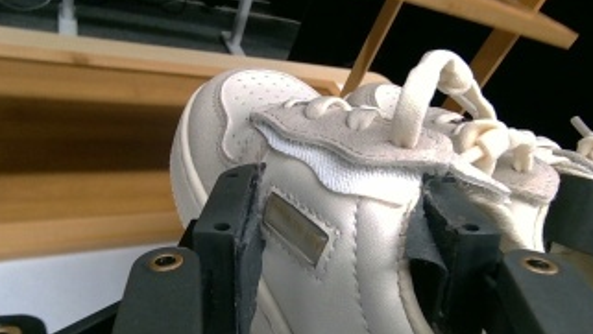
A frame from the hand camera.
The scene depth at point (416, 174) is 96 millimetres.
Of point (505, 283) and point (250, 95), the one farther from the camera is point (250, 95).
In camera coordinates, point (311, 266) has a depth of 88 millimetres.
Point (41, 78) and point (4, 203) are 145 millimetres apart.
